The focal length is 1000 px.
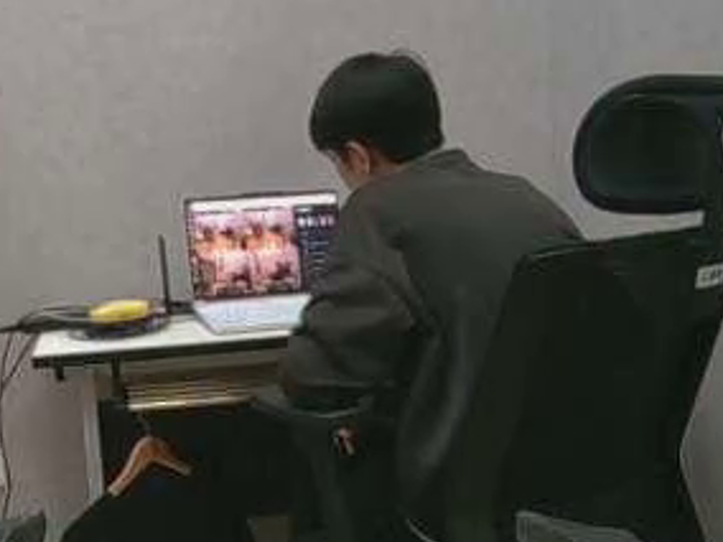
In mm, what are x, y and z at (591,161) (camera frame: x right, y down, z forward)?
(262, -125, 1198)

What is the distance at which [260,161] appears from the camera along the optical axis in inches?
92.95

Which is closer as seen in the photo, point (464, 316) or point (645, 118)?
point (645, 118)

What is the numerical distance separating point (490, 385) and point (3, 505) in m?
1.480

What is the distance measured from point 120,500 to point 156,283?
2.219ft

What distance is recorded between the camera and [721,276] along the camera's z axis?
137.9 cm

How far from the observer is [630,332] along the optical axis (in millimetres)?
1333

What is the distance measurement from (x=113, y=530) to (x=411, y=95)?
3.011 ft

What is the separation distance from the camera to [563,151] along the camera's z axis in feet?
8.010

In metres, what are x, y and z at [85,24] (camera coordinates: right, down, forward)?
(-0.630, -0.563, 2.231)

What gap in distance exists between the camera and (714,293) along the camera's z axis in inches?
55.07

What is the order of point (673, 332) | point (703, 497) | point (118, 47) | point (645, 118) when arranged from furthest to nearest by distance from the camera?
1. point (118, 47)
2. point (703, 497)
3. point (673, 332)
4. point (645, 118)

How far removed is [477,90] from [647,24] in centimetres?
49.2

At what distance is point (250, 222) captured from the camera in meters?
2.183

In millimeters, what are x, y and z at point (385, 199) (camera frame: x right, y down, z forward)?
(32, -104, 1497)

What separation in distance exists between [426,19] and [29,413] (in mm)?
1328

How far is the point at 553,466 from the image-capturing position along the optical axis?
4.400 ft

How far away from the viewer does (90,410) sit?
2055mm

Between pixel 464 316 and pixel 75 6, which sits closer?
pixel 464 316

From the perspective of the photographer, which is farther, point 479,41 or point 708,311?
point 479,41

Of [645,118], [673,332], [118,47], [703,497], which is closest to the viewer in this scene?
[645,118]

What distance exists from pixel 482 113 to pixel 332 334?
4.027 ft

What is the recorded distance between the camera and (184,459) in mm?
1914
